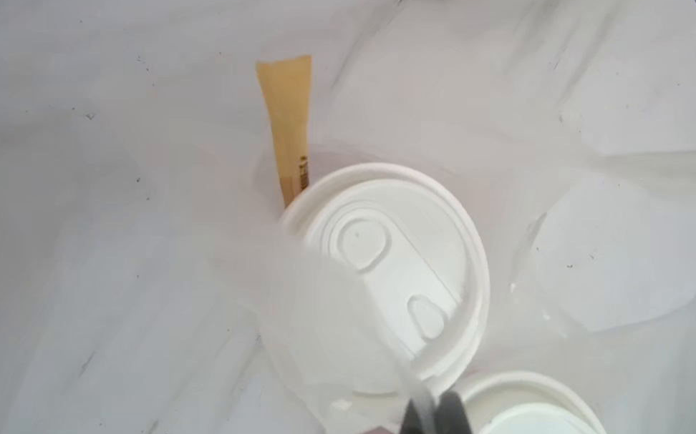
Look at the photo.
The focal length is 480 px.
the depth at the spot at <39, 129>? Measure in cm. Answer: 34.9
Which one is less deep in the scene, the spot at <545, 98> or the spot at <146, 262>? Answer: spot at <146, 262>
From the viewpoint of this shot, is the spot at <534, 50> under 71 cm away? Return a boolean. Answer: True
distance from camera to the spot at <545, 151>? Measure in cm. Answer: 40.5
